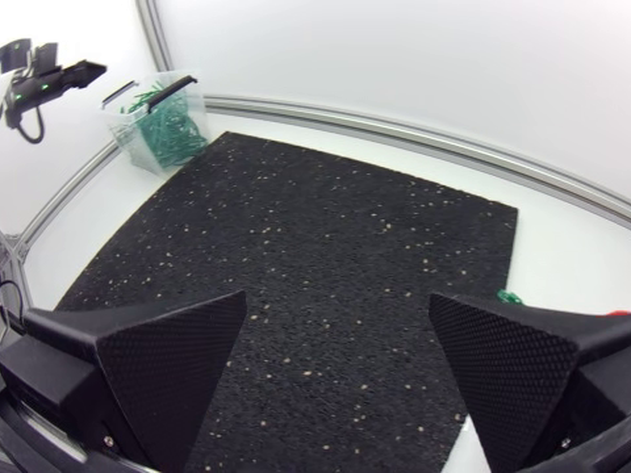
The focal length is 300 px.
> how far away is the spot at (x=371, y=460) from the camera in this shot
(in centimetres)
approx. 22 cm
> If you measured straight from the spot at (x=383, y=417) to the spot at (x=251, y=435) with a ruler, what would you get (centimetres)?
approx. 13 cm
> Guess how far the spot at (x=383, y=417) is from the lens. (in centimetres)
approx. 24 cm
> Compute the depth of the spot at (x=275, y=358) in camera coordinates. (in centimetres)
approx. 30 cm
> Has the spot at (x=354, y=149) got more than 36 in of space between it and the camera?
no
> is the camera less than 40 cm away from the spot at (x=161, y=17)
no
